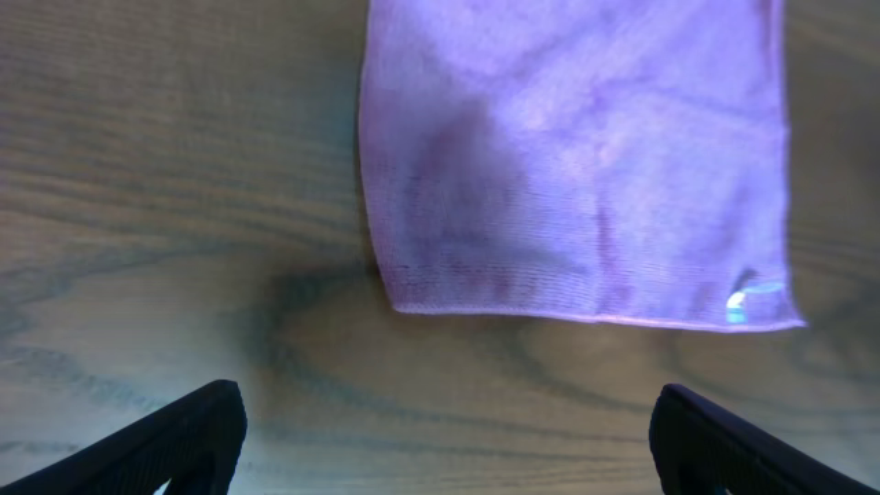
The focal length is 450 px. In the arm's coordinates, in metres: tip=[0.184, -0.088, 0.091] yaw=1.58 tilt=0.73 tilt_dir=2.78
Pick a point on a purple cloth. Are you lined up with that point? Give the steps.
Purple cloth: at (575, 131)
Spot straight below the gripper: (363, 375)
Offset right in the picture ≈ 0.107 m
Offset up in the picture ≈ 0.129 m
Picture right, in the arm's axes = (cos(yaw), sin(yaw)) = (cos(1.58), sin(1.58)) = (-0.009, 1.000)
Picture up, in the arm's axes = (-sin(yaw), cos(yaw)) = (-1.000, -0.009)
Move = offset right * picture right + offset up * picture up = 0.107 * (-0.009, 1.000) + 0.129 * (-1.000, -0.009) = (-0.130, 0.106) m
New position = tip + move = (0.184, -0.088) + (-0.130, 0.106) = (0.054, 0.018) m
Length of the move = sqrt((-0.130)^2 + 0.106^2) = 0.168 m
Lined up (within 0.02 m)? 0.168 >= 0.02, so no
